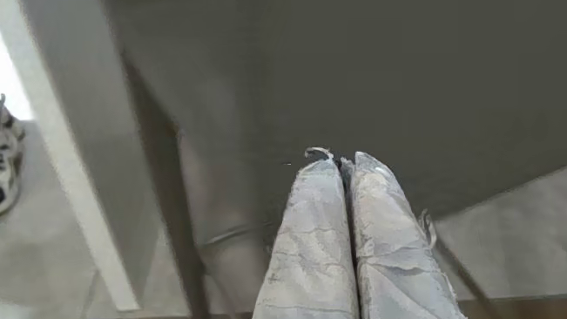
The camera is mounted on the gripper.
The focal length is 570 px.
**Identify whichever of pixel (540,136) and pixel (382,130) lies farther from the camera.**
Pixel (540,136).

